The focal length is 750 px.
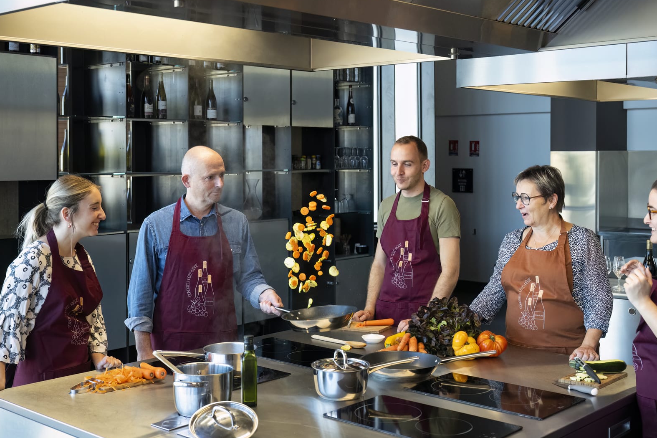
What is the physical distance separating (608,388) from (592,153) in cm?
502

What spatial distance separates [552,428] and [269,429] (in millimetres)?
772

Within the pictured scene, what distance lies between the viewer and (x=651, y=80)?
283 cm

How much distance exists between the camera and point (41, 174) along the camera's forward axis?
4887 mm

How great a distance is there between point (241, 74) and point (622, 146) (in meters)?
3.99

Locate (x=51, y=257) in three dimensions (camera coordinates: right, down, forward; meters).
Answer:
(-1.04, 0.15, 2.85)

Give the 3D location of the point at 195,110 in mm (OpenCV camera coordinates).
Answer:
(-966, -795, 5497)

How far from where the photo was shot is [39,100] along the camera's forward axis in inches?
191

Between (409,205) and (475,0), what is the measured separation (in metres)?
1.90

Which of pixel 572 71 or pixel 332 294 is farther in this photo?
pixel 332 294

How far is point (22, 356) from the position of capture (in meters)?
2.74

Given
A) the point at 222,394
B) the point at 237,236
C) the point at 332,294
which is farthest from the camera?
the point at 332,294

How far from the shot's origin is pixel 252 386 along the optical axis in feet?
7.32

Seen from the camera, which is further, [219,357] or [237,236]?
[237,236]

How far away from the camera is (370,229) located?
7276mm

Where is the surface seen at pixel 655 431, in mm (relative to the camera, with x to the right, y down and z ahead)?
(1038, 676, 2390)

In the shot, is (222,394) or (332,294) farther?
(332,294)

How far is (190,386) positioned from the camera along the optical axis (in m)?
2.06

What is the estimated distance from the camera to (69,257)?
2.94 meters

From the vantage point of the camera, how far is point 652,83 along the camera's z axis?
317 cm

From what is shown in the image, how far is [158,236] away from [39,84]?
2.06 m

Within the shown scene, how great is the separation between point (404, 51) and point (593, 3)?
0.64 meters

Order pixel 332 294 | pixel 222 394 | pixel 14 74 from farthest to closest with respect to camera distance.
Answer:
pixel 332 294 > pixel 14 74 > pixel 222 394
